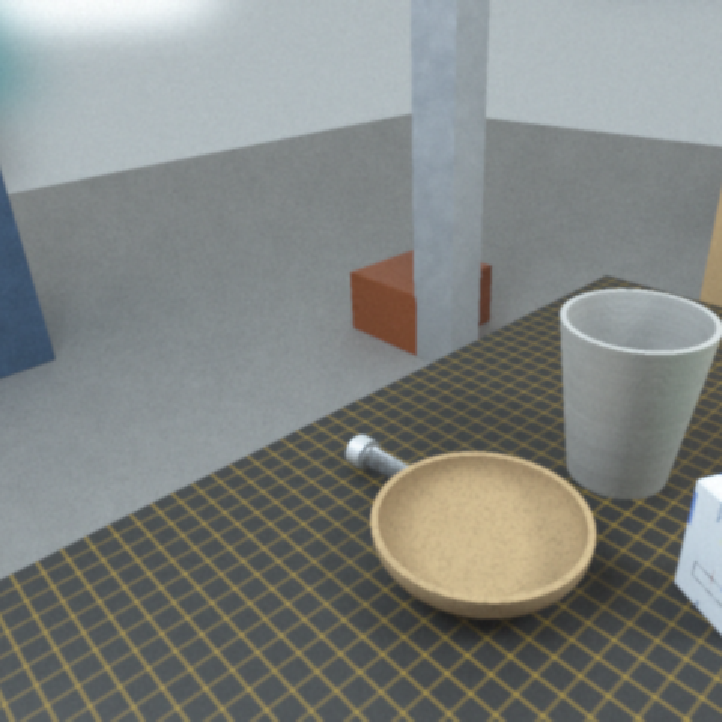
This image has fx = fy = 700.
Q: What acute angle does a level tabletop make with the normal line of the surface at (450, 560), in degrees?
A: 90°
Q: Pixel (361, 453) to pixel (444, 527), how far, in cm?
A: 7 centimetres
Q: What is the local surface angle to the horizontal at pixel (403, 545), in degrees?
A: 30°
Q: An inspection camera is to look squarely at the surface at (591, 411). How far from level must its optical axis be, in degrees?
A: 7°
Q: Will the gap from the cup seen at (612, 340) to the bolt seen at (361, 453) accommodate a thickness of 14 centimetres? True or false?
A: false
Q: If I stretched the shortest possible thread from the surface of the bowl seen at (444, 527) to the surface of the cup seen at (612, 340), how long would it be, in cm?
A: 3 centimetres
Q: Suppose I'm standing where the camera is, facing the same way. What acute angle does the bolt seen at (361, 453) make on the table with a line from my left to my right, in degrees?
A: 45°
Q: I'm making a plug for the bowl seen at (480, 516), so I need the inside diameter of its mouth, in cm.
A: 10 centimetres
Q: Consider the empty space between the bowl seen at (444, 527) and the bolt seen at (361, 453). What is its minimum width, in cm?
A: 1 centimetre
